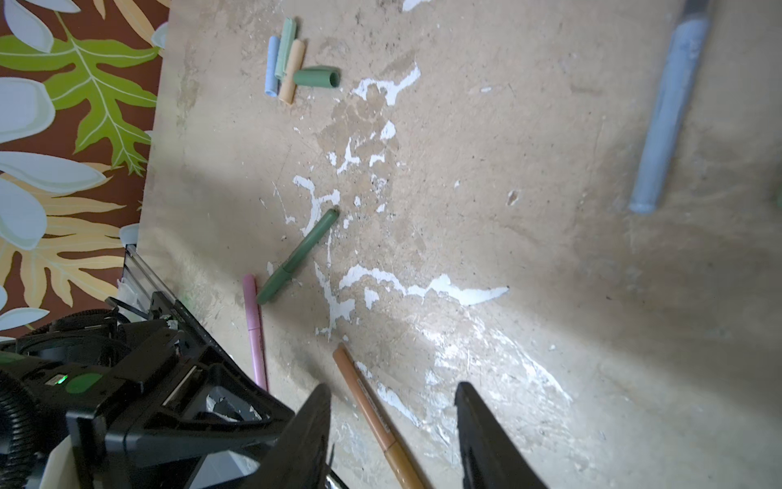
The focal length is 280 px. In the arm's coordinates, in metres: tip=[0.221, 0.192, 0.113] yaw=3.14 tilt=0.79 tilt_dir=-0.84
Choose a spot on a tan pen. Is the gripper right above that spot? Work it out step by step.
Tan pen: at (395, 454)
Going straight down, the gripper lands at: (476, 338)
Gap right in the picture ~ -0.059 m
Gap up in the picture ~ -0.082 m
Picture right, in the arm's axes = (cos(yaw), sin(yaw)) = (cos(3.14), sin(3.14)) = (-1.000, 0.002)
Picture up, in the arm's axes = (-sin(yaw), cos(yaw)) = (-0.002, -1.000)
Move = gap right * picture right + gap up * picture up = -0.059 * (-1.000, 0.002) + (-0.082) * (-0.002, -1.000) = (0.059, 0.082) m
New position = tip + move = (0.221, 0.192) + (0.059, 0.082) = (0.280, 0.274) m
Length of the move = sqrt(0.059**2 + 0.082**2) = 0.101 m
Lined up (within 0.02 m)? 0.101 >= 0.02, so no
